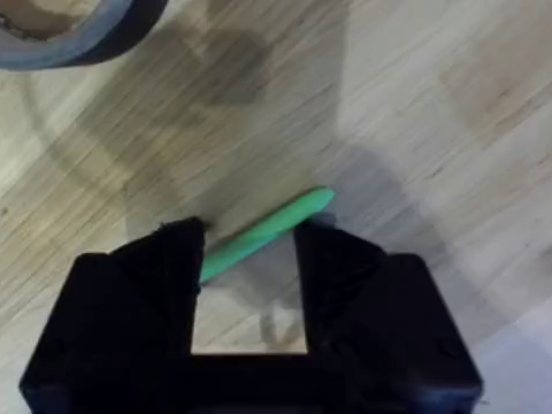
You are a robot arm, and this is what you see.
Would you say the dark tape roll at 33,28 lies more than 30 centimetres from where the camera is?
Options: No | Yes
No
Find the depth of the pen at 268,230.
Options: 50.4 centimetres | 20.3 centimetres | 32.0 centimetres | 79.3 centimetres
20.3 centimetres
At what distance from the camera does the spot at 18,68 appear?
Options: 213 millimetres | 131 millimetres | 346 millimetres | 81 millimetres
131 millimetres
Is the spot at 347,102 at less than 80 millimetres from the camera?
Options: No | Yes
No
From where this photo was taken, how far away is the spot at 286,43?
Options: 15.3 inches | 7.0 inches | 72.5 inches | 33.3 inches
7.0 inches
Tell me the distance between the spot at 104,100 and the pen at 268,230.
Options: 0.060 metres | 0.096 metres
0.096 metres
